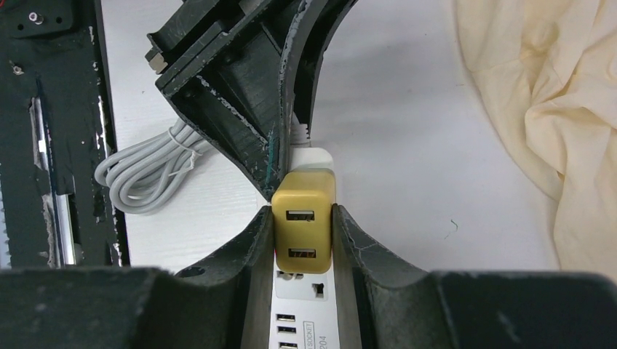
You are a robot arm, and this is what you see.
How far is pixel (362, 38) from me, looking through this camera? ~281 mm
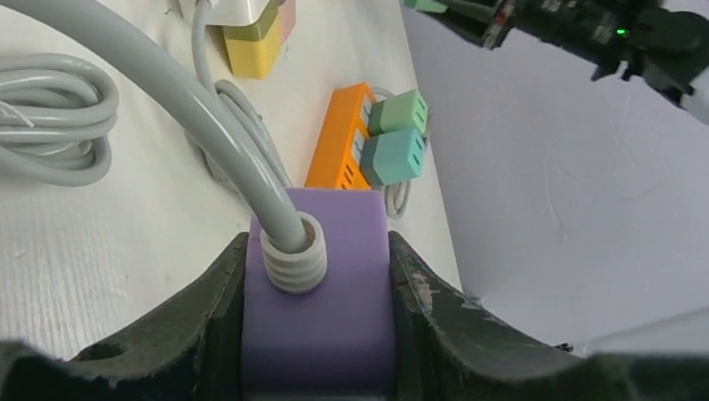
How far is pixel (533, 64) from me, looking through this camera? ~784 mm
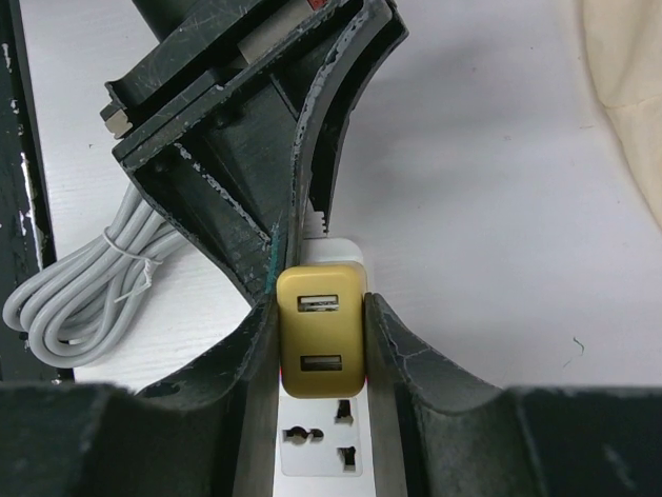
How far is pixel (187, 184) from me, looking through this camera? ~162 mm
